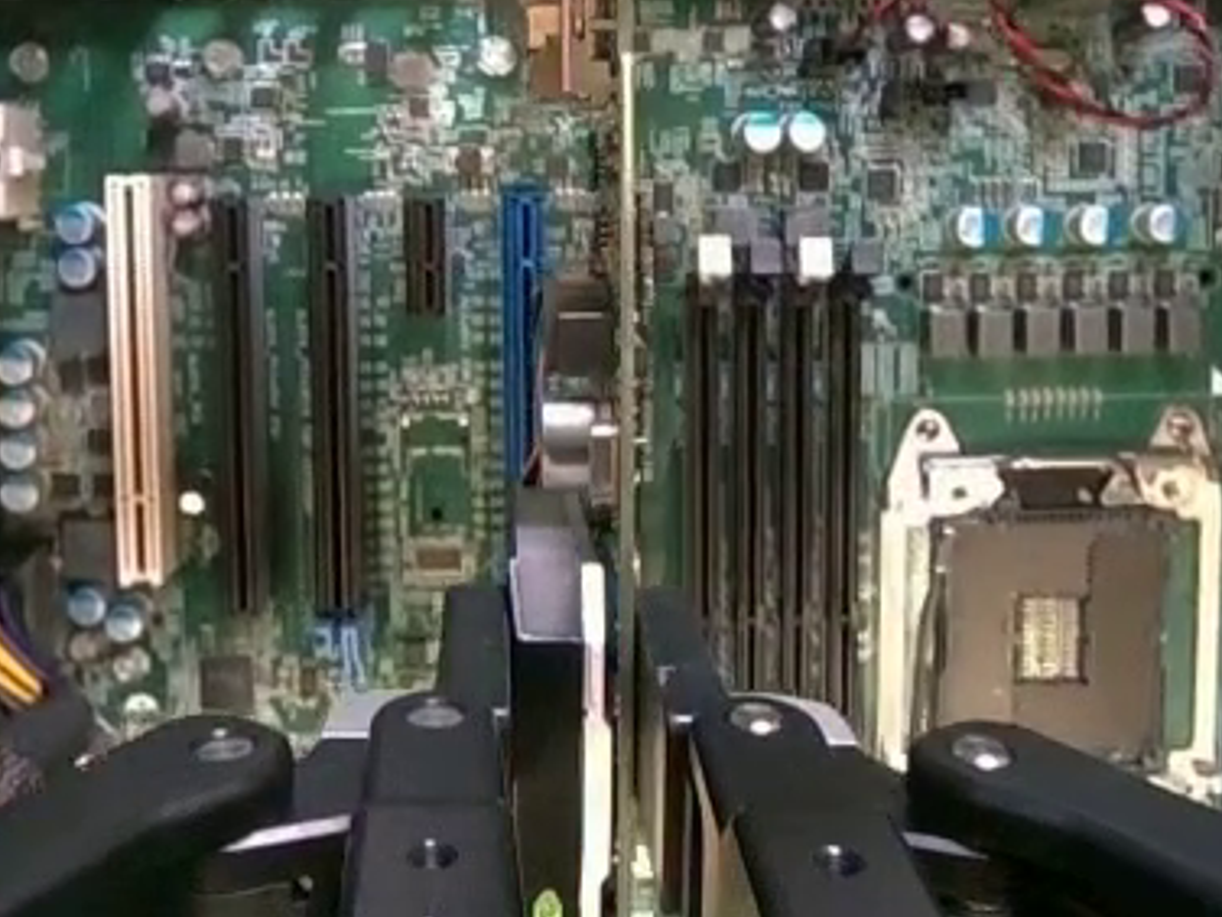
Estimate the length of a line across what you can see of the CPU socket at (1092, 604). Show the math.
Physical size: about 7.7 cm
Opposite edges: (875, 604), (1220, 604)
Size in pixels = 1220 - 875 = 345 px
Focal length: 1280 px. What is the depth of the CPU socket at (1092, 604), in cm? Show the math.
Distance = focal length * physical size / size in pixels = 1280 * 7.7 / 345 = 28.6 cm
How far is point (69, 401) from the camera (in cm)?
27.6
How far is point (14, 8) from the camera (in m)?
0.273
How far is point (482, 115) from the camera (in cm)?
27.4
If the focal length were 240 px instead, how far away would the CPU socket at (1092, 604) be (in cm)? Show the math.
Distance = focal length * physical size / size in pixels = 240 * 7.7 / 345 = 5.4 cm
